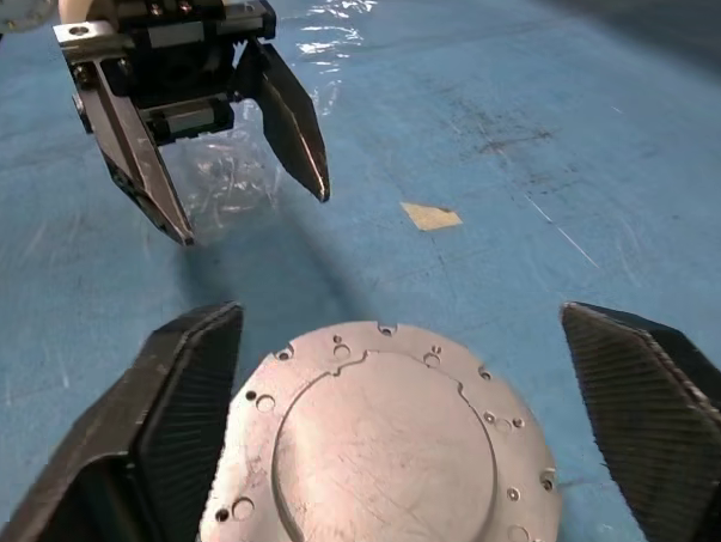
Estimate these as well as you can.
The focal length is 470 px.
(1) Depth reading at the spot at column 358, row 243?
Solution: Approximately 9.6 inches
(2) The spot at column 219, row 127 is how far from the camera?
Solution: Approximately 8.1 inches
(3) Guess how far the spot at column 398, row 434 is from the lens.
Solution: Approximately 4.7 inches
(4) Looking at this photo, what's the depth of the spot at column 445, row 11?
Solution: Approximately 19.4 inches
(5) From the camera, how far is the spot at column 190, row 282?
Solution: Approximately 9.0 inches
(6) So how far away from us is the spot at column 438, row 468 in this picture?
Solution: Approximately 4.5 inches
